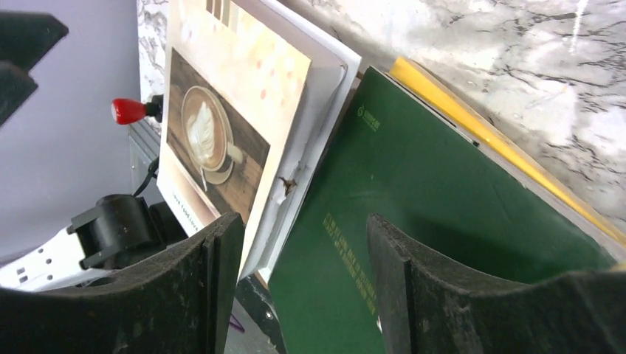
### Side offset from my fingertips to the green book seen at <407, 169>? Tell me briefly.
About 52 millimeters right, I think.

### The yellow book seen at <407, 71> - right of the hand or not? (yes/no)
Yes

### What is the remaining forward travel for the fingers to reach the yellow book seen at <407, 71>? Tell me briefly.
That'd be 88 millimeters.

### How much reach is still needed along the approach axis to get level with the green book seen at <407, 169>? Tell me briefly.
Close to 26 millimeters.

